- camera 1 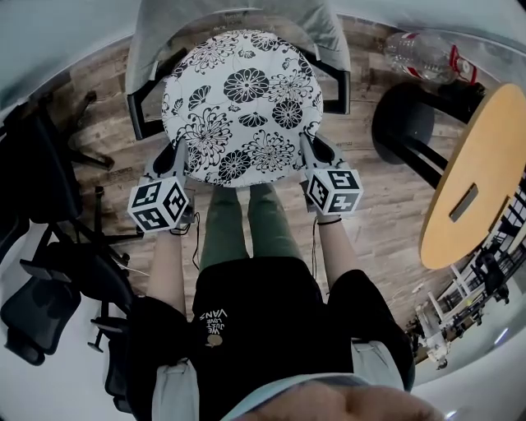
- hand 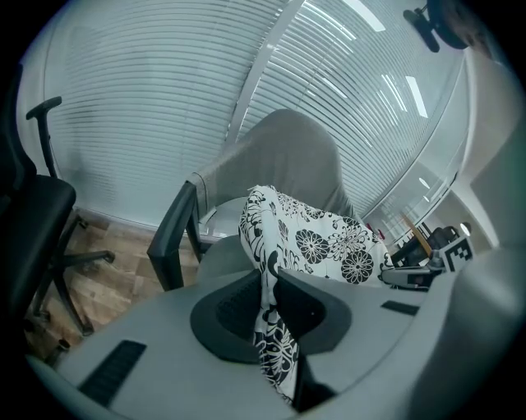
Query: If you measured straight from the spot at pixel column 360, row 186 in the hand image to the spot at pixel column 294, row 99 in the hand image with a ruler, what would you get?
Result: Roughly 24.0 in
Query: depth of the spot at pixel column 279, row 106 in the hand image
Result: Roughly 13.1 in
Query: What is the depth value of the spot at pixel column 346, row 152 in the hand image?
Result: Roughly 18.3 in
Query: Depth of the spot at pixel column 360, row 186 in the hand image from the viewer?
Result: Roughly 24.5 in
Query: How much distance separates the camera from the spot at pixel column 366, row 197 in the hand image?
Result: Roughly 27.8 in
